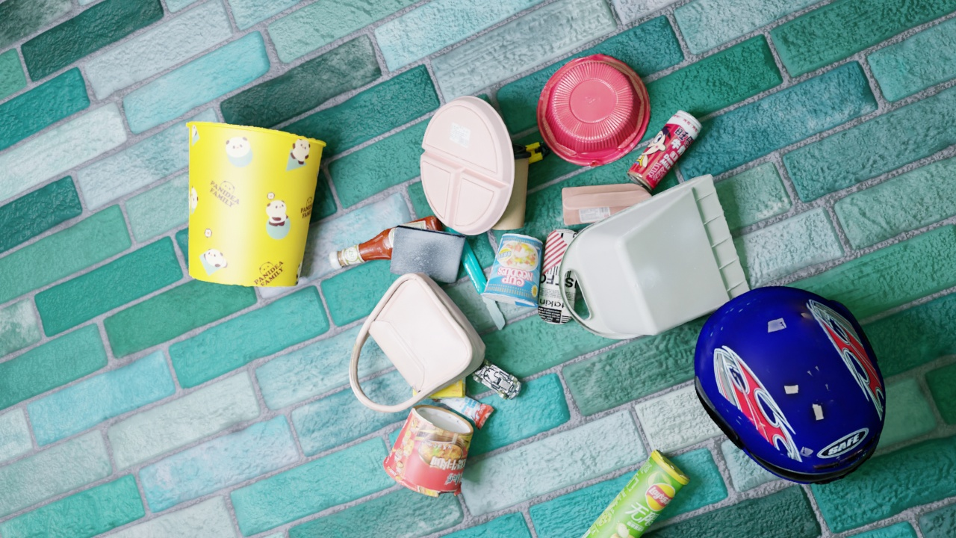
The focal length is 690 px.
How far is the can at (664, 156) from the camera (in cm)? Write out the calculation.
Edges: (693, 115), (637, 183)
Actual size parallel to the image plane ≈ 14.6 cm
Size in the image = √((693 − 637)² + (183 − 115)²) = 88 px
Depth = focal length × actual size ÷ size in the image = 690 × 14.6 ÷ 88 = 114.5 cm
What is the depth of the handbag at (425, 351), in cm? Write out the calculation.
Edges: (353, 391), (462, 312)
Actual size parallel to the image plane ≈ 22.7 cm
Size in the image = √((462 − 353)² + (391 − 312)²) = 135 px
Depth = focal length × actual size ÷ size in the image = 690 × 22.7 ÷ 135 = 116.0 cm
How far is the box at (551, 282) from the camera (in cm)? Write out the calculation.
Edges: (564, 229), (555, 324)
Actual size parallel to the image plane ≈ 16.1 cm
Size in the image = √((564 − 555)² + (324 − 229)²) = 95 px
Depth = focal length × actual size ÷ size in the image = 690 × 16.1 ÷ 95 = 116.9 cm
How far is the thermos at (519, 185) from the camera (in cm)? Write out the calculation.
Edges: (524, 146), (503, 230)
Actual size parallel to the image plane ≈ 14.7 cm
Size in the image = √((524 − 503)² + (230 − 146)²) = 87 px
Depth = focal length × actual size ÷ size in the image = 690 × 14.7 ÷ 87 = 116.6 cm
